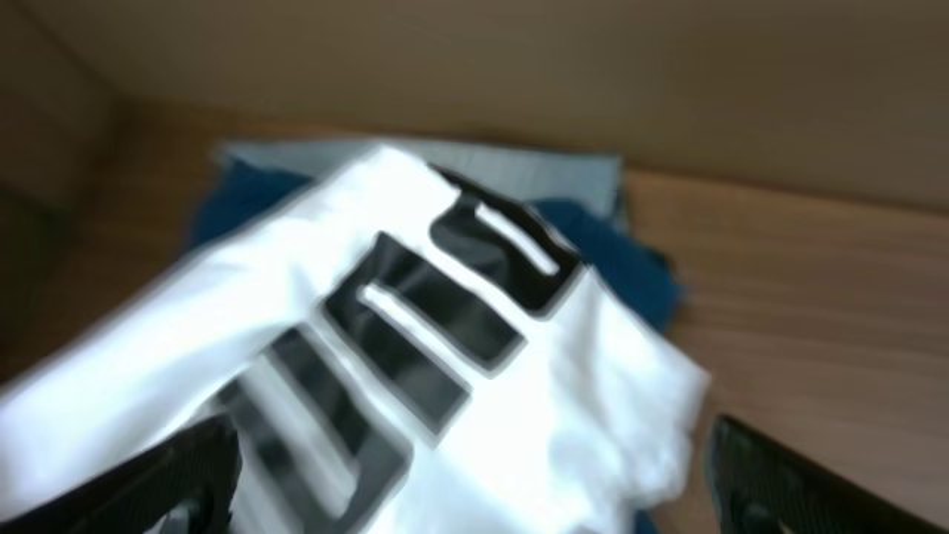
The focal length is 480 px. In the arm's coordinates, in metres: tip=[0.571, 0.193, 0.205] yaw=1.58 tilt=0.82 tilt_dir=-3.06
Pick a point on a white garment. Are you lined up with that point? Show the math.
White garment: pixel (558, 445)
Spot straight below the gripper: (490, 444)
Error right in the picture: about 0.025 m
Error up in the picture: about 0.000 m
Picture right, in the arm's axes = (cos(yaw), sin(yaw)) = (cos(1.58), sin(1.58)) = (-0.009, 1.000)
Picture up, in the arm's axes = (-sin(yaw), cos(yaw)) = (-1.000, -0.009)
Move = error right * picture right + error up * picture up = 0.025 * (-0.009, 1.000) + 0.000 * (-1.000, -0.009) = (0.000, 0.025) m
Target = tip + move = (0.571, 0.193) + (0.000, 0.025) = (0.571, 0.218) m
Distance to move = sqrt(0.000^2 + 0.025^2) = 0.025 m
Lined up (within 0.02 m)? 0.025 >= 0.02, so no
